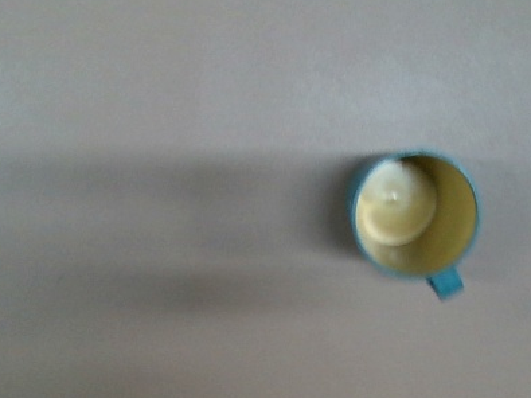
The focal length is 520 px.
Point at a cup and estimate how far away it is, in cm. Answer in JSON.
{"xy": [412, 199], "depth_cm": 41.2}
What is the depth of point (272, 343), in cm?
43.6
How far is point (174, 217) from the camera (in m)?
0.41
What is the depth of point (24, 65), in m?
0.39
